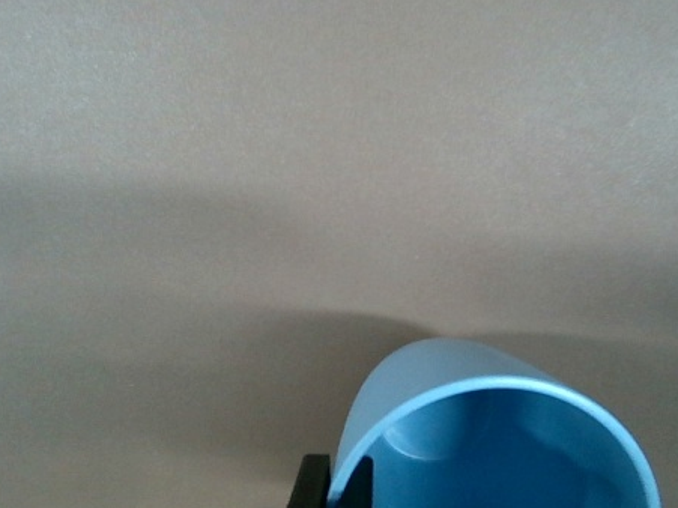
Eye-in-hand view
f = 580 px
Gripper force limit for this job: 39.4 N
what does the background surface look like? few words Plain, smooth greyish-beige surface
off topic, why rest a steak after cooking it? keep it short So it keeps its juices
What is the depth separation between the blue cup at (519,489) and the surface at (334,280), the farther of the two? Approximately 43 millimeters.
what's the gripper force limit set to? The gripper force limit is set to 39.4 N.
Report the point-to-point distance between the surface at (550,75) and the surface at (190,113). Approximately 140 millimeters.
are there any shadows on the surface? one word Yes
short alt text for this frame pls Blue cup at gripper fingertips
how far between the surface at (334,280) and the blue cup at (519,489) Approximately 106 millimeters.
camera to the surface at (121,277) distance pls Approximately 245 millimeters.
